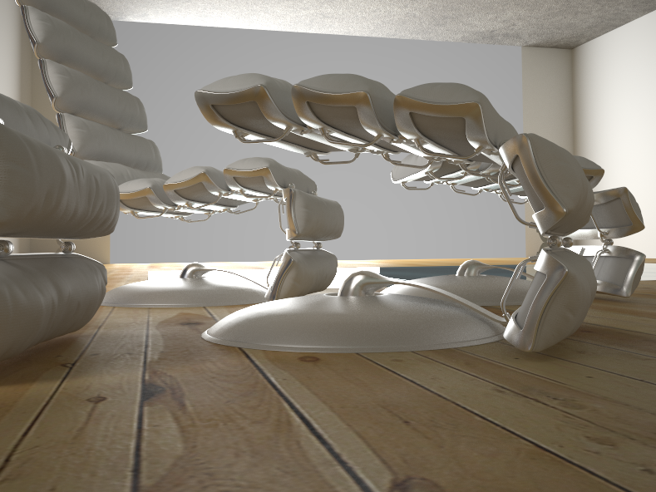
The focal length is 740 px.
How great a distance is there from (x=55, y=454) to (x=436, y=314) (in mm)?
727

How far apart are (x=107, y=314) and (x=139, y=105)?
938mm

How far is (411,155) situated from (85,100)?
95 centimetres

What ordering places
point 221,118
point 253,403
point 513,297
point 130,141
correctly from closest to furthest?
point 253,403, point 221,118, point 513,297, point 130,141

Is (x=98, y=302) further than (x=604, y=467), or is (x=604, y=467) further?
(x=98, y=302)

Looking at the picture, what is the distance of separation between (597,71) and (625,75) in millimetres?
520

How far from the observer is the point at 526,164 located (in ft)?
3.14

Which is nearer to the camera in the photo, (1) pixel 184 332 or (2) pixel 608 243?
(1) pixel 184 332

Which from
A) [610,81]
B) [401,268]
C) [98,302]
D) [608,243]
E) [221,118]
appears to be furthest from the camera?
[610,81]

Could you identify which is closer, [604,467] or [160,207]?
[604,467]

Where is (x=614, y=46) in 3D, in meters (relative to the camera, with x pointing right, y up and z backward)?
(3.07, 2.14, -7.79)

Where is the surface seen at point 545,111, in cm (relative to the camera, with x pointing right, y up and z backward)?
(254, 156, -849)

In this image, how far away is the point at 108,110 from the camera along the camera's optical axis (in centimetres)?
222

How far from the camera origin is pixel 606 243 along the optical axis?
6.62ft

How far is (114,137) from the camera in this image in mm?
2140

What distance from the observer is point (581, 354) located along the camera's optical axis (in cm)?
102

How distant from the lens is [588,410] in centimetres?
68

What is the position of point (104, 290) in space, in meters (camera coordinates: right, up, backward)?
(-0.39, -0.08, -1.29)

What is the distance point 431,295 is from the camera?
192 cm

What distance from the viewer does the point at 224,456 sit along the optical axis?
55cm

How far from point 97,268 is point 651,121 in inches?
278

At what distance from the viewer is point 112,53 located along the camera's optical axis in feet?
7.73

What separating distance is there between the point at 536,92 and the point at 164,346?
801cm
